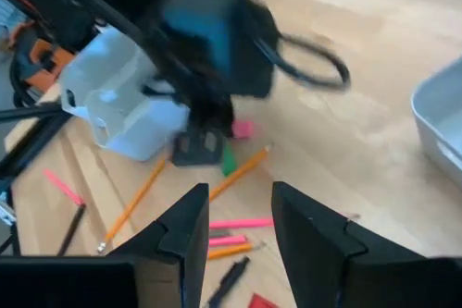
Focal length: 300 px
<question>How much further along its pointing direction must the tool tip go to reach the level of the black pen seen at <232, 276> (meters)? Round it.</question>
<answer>0.16 m or so.</answer>
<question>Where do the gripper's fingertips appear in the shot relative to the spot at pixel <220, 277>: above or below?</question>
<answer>The gripper's fingertips appear above the spot at pixel <220, 277> in the shot.</answer>
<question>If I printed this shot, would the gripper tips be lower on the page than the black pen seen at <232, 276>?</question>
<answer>No.</answer>
